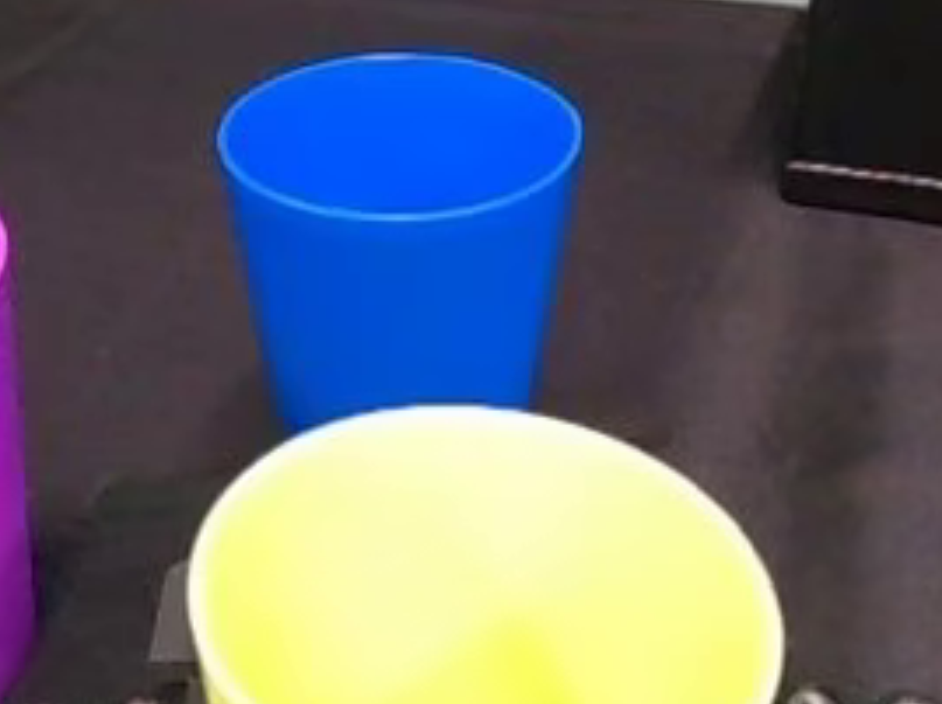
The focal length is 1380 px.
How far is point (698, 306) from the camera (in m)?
0.337
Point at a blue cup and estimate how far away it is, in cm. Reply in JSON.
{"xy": [397, 180], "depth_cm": 27.8}
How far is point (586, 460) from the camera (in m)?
0.166
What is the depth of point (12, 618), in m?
0.233
